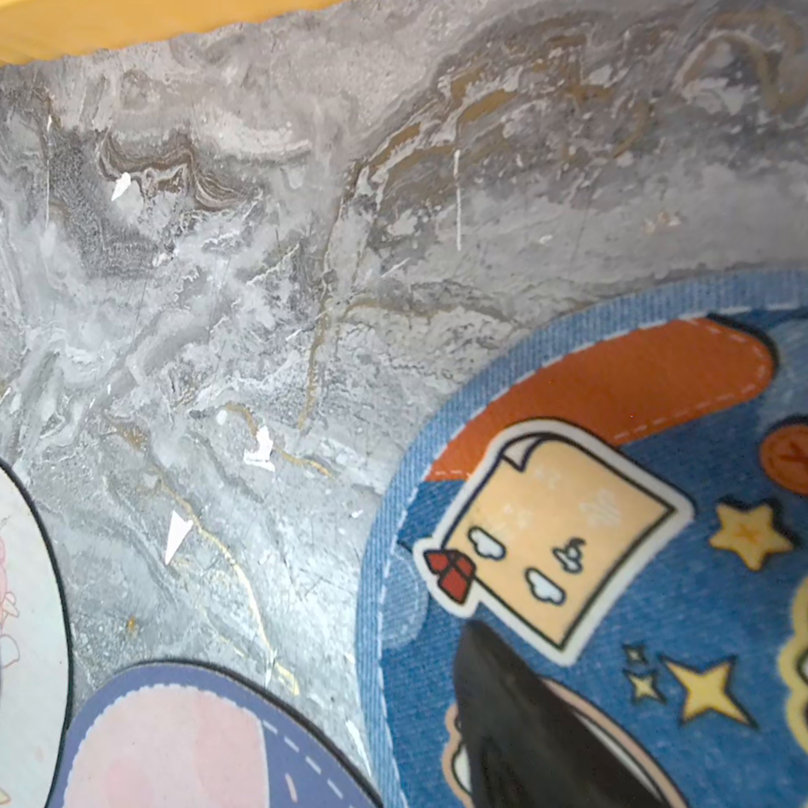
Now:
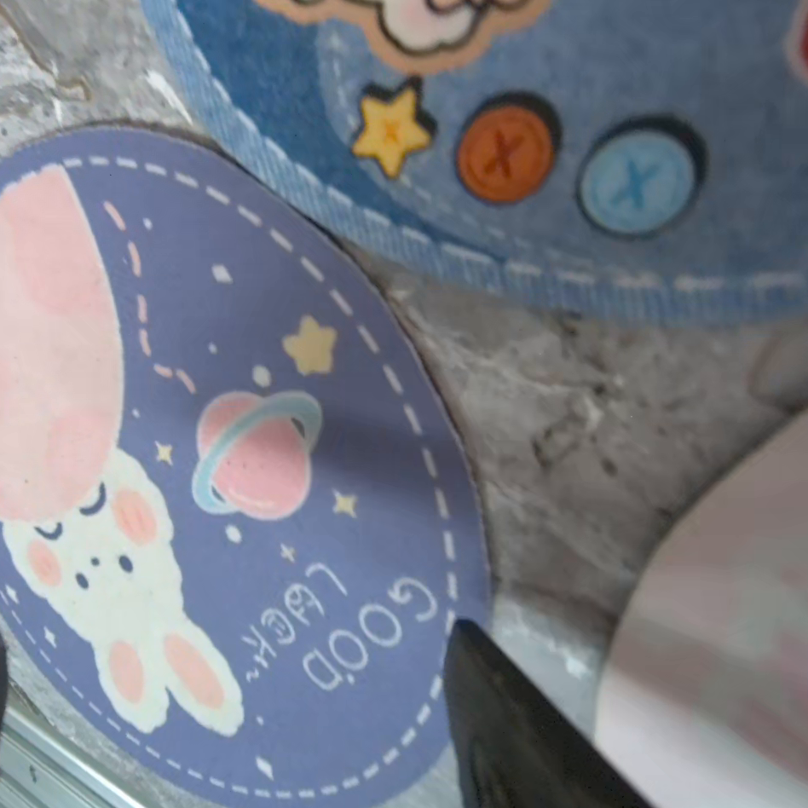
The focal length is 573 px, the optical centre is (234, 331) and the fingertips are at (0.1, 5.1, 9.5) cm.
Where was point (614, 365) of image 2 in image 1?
out of view
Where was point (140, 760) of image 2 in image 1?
out of view
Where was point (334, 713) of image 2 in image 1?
out of view
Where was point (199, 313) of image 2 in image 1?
out of view
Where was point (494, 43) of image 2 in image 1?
out of view
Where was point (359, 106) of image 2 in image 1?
out of view
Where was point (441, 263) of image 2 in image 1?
out of view
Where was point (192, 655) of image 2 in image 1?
out of view
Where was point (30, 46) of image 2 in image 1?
[261, 623]
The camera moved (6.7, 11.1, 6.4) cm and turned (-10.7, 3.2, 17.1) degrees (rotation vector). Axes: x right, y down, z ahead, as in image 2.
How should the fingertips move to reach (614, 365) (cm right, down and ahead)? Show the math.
Match in image 1: out of view, so can't triangulate
Estimated depth ≈ 8.8 cm
Right of the camera = (x − centre x) × depth ÷ focal length = (614 − 234) × 8.8 ÷ 573 = 5.8 cm
Down from the camera = (y − centre y) × depth ÷ focal length = (365 − 331) × 8.8 ÷ 573 = 0.5 cm
From the fingertips = (right, down, depth) − fingertips = (5.8, 0.5, 8.8) − (0.1, 5.1, 9.5) = (5.7, -4.6, -0.7) cm
Would the fingertips close on that exact spot? no
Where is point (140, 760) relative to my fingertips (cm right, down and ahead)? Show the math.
Match in image 1: out of view, so can't triangulate
Estimated depth ≈ 18.6 cm
Right of the camera ≈ -3.1 cm
Down from the camera ≈ 13.0 cm
From the fingertips = (right, down, depth) − fingertips = (-3.1, 13.0, 18.6) − (0.1, 5.1, 9.5) = (-3.2, 7.9, 9.1) cm
Would the fingertips close on that exact spot? no
